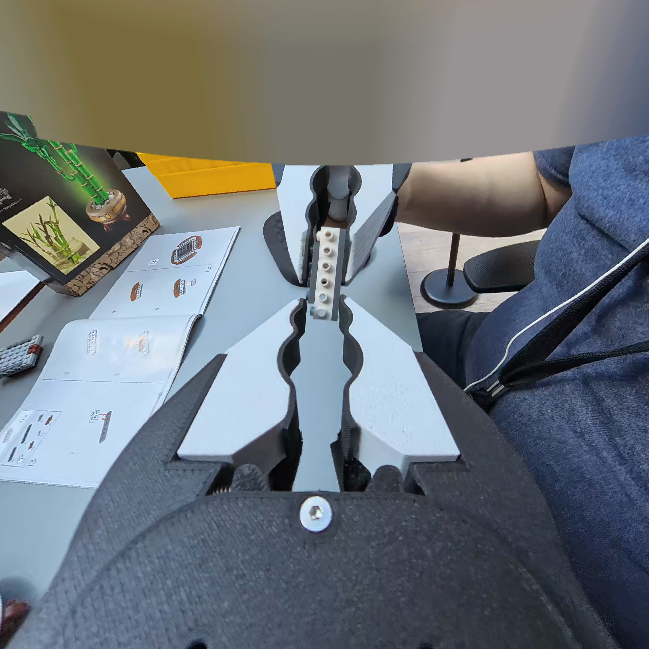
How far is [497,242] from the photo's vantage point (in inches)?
54.39

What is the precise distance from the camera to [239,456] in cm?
6.4

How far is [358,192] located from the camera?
0.156m

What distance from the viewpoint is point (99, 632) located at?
0.038 metres

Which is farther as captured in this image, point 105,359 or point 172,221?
point 172,221

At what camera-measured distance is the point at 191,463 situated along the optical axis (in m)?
0.063

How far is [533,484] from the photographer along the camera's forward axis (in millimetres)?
58

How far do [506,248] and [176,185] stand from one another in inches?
24.19

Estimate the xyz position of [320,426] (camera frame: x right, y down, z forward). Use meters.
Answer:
(-0.003, 0.090, 0.240)

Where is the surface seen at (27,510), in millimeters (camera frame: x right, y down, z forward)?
(-257, 161, 235)

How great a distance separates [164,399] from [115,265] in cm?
30.2

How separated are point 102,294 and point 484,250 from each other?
59.54 inches

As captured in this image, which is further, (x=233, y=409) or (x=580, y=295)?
(x=580, y=295)

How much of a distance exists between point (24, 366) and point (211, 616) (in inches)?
17.59

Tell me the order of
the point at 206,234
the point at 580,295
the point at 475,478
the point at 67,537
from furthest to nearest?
the point at 206,234 > the point at 67,537 > the point at 580,295 > the point at 475,478

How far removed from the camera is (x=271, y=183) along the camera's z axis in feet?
1.719

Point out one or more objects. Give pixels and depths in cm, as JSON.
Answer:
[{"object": "open instruction booklet", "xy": [140, 351], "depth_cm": 32.0}, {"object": "grey table", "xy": [224, 203], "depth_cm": 52.8}, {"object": "set box", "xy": [63, 210], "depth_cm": 38.1}, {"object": "small grey brick assembly", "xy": [17, 354], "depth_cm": 33.6}, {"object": "short grey lego strip", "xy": [326, 273], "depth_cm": 13.9}]

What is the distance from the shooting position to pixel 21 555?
0.215m
